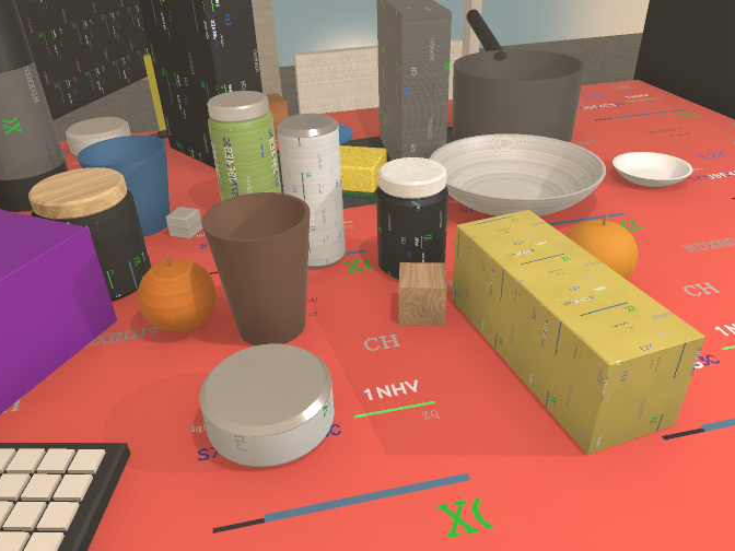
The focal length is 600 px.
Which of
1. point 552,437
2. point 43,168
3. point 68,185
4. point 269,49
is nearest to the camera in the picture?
point 552,437

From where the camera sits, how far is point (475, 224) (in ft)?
1.564

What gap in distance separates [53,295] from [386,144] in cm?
49.0

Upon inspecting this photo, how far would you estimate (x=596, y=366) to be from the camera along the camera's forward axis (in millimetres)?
346

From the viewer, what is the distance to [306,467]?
0.371 metres

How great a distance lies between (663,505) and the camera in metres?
0.343

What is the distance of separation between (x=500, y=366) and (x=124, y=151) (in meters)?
0.461

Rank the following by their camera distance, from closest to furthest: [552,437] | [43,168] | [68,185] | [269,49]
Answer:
[552,437]
[68,185]
[43,168]
[269,49]

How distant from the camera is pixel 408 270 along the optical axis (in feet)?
1.609

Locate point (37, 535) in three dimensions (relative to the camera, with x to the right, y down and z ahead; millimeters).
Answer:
(-175, 138, 316)

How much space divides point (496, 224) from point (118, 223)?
312 millimetres

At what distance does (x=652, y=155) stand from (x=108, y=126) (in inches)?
28.27

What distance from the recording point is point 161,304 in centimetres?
45.6

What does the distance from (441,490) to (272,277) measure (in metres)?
0.183

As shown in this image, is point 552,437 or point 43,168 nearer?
point 552,437

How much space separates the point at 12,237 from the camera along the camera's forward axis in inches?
17.58

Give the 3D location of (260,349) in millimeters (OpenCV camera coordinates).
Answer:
(-74, 51, 414)

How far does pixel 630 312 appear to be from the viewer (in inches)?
14.73

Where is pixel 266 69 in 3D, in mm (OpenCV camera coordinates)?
(-296, -604, 1757)

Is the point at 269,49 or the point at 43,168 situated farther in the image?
the point at 269,49

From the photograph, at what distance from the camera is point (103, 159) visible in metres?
0.637

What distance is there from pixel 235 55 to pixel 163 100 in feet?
0.553
